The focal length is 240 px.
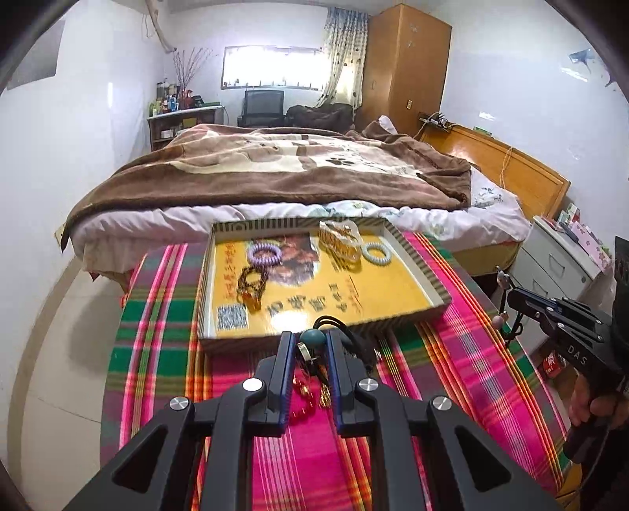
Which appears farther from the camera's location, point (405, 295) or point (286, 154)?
point (286, 154)

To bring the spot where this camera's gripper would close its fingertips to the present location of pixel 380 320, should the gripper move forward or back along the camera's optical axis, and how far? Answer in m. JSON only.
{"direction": "forward", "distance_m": 0.134}

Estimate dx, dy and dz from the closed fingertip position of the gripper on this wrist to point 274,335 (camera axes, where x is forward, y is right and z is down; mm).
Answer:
(105, -37, 26)

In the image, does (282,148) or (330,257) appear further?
(282,148)

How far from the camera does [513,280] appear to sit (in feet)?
2.74

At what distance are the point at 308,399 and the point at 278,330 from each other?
9.0 cm

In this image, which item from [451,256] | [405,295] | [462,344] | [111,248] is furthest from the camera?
[111,248]

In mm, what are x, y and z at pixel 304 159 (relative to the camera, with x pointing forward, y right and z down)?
(991, -32, -514)

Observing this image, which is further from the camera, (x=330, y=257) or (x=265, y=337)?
(x=330, y=257)

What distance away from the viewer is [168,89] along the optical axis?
1.64 meters

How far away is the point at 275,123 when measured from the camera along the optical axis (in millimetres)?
2144

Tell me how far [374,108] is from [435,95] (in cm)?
63.1

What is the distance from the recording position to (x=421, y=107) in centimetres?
164.6

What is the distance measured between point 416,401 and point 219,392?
20.4cm

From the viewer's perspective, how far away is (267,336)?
9.28 inches

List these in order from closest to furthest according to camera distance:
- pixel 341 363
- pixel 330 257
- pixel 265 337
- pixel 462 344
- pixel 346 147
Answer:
pixel 341 363, pixel 265 337, pixel 462 344, pixel 330 257, pixel 346 147

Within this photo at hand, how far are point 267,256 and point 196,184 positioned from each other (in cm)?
49.1

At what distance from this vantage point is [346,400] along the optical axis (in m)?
0.07

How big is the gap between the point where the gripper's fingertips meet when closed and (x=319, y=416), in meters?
0.13

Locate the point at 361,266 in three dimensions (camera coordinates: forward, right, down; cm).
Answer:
(38.2, 8.0, -1.4)

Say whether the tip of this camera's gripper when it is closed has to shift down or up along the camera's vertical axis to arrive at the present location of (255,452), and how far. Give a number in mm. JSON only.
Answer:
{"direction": "down", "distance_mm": 126}

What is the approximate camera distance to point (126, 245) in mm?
509

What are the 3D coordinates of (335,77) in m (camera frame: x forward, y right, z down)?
(1.954, 0.253, -2.131)

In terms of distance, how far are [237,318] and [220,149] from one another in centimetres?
97.7

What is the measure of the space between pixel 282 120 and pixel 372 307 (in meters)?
2.52

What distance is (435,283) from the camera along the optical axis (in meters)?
0.33

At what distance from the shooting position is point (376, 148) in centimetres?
147.9
